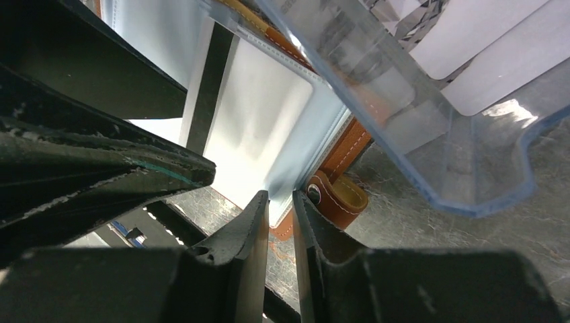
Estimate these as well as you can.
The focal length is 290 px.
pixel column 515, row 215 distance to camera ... 4 inches
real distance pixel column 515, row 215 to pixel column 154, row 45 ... 7 inches
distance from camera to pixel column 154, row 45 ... 6 inches
